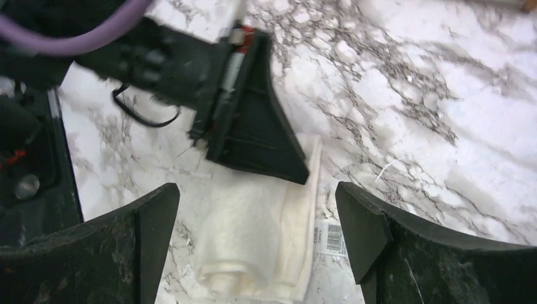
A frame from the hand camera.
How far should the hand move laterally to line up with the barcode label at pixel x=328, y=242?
6.0 cm to the right
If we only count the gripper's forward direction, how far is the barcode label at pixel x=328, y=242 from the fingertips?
~1.6 cm
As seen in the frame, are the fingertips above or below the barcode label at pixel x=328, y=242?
above
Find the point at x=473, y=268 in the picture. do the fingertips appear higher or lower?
higher
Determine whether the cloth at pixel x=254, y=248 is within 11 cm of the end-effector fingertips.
yes
